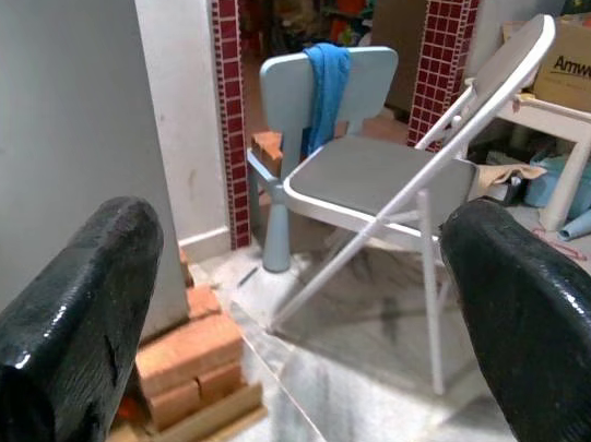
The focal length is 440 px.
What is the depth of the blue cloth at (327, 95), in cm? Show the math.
Real size ≈ 23.9 cm
Opposite edges: (327, 44), (327, 141)
Apparent size = 141 − 44 = 97 px
Distance = focal length × real size ÷ apparent size = 440 × 23.9 ÷ 97 = 108.4 cm
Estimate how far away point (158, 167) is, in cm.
73.5
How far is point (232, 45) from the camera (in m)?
1.127
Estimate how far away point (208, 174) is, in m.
1.278
